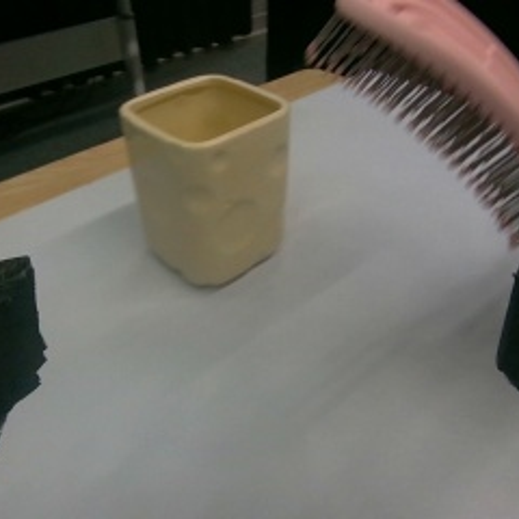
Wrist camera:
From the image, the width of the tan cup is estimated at 9.4 centimetres.
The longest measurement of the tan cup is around 13.9 centimetres.
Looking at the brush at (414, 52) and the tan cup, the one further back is the tan cup.
